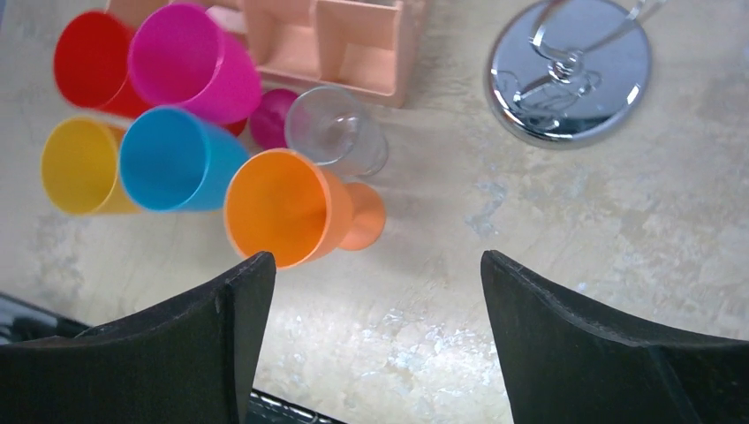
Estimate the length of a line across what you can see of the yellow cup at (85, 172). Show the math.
Real size: about 8.2 cm
Opposite edges: (75, 118), (94, 214)
Size in the image = sqrt((94 - 75)^2 + (214 - 118)^2) = 98 px
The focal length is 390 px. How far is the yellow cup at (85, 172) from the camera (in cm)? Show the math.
Distance = focal length * real size / size in the image = 390 * 8.2 / 98 = 32.6 cm
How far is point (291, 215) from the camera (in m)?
0.325
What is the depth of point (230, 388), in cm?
10.4
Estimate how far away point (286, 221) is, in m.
0.320
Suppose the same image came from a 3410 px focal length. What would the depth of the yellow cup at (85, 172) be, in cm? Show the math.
Distance = focal length * real size / size in the image = 3410 * 8.2 / 98 = 285.3 cm
